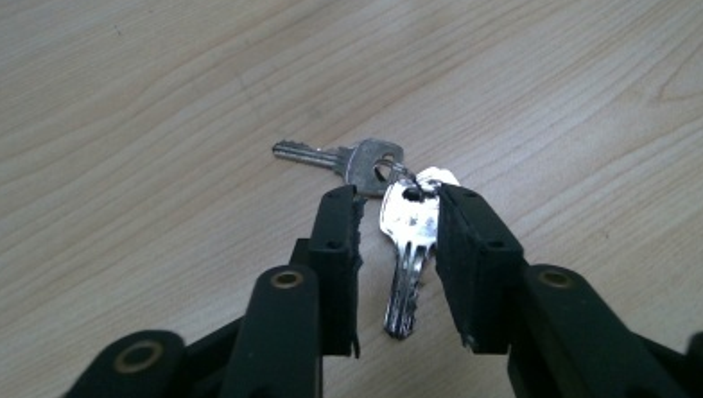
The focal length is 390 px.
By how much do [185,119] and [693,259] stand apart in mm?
197

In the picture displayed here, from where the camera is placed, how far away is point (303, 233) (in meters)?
0.145

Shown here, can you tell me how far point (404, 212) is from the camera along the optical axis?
0.434ft

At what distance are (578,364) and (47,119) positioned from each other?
220mm

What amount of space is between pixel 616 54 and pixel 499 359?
0.129 meters

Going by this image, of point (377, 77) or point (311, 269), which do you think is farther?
point (377, 77)

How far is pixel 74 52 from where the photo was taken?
0.629ft

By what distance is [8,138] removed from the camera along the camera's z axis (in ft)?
0.585

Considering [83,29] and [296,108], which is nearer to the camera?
[296,108]

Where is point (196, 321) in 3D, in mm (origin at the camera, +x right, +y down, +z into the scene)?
(-55, 43, 138)

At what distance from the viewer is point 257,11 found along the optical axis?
18.6 cm

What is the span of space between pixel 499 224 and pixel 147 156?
0.146 metres

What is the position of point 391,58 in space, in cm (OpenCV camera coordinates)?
(1.7, -6.1, 16.7)

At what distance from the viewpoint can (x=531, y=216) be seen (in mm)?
136

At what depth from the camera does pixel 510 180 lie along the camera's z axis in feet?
0.465

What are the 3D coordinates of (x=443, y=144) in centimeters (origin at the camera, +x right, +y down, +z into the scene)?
(3.6, -2.1, 15.0)

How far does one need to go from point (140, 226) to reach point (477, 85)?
146 mm

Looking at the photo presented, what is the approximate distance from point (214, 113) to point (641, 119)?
0.559ft

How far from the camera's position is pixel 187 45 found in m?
0.184

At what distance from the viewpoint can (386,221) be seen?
13.5 centimetres

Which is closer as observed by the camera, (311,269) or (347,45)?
(311,269)

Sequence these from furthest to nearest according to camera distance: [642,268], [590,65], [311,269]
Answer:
1. [590,65]
2. [642,268]
3. [311,269]

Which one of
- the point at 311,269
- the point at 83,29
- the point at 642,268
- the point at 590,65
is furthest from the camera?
the point at 83,29
